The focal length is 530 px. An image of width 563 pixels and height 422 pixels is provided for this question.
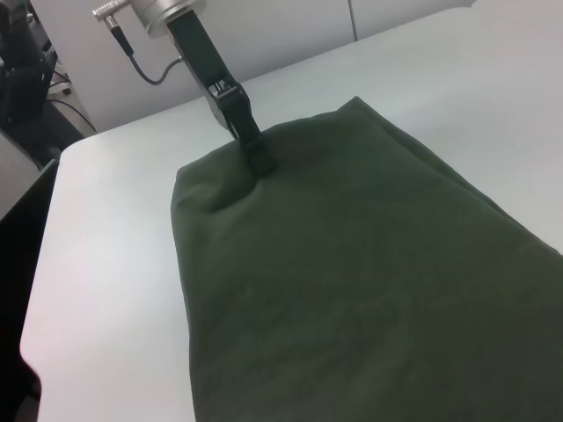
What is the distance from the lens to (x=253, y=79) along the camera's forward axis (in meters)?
0.75

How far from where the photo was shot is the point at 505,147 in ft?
1.47

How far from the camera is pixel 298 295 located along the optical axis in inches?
14.10

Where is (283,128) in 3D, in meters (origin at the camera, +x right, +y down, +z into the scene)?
(-0.003, -0.086, 0.546)

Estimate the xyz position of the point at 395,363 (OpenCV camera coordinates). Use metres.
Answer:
(0.060, 0.084, 0.297)

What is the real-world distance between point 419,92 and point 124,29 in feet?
1.29

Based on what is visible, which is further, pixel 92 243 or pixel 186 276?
pixel 92 243

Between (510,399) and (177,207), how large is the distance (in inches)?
12.73

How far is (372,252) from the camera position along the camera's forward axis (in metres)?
0.38

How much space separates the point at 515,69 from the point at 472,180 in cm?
20.9

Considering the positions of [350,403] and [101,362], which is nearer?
[350,403]

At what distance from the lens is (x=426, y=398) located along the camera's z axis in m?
0.28

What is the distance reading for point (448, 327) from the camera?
310 mm

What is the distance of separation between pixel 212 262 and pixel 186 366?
8.6cm

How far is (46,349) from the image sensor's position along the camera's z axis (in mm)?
399

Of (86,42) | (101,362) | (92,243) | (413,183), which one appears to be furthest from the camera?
(86,42)

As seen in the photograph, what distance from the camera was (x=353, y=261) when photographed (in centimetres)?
37.3

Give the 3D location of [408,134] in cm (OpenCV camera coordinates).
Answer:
(11.7, -7.5, 51.2)

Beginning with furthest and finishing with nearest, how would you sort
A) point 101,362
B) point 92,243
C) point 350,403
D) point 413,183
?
point 92,243 > point 413,183 > point 101,362 > point 350,403

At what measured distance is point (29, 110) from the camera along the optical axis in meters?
1.46

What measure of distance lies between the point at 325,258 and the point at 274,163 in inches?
5.91

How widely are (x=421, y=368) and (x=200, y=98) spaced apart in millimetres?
550

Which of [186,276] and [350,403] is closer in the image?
[350,403]
